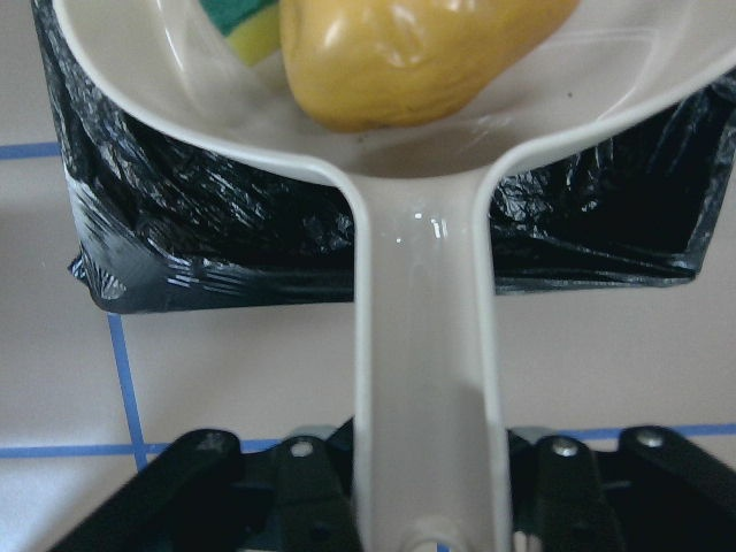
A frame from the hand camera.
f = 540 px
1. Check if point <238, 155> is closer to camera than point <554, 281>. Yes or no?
yes
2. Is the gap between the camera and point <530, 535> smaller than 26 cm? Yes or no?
yes
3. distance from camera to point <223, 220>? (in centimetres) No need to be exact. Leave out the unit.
29
